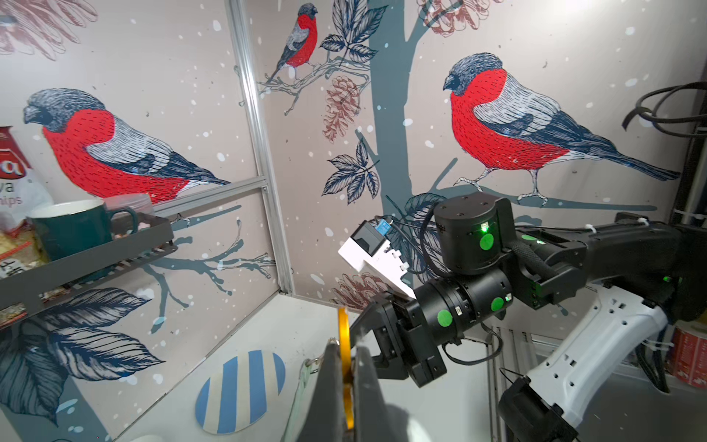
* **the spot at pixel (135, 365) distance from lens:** 600 mm.
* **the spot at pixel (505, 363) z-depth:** 591 mm.
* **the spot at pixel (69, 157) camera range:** 485 mm.
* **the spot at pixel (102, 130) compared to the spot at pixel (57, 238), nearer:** The spot at pixel (57, 238).
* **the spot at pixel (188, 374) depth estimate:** 682 mm.
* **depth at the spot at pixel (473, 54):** 542 mm.
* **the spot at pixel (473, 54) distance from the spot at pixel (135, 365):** 1038 mm.
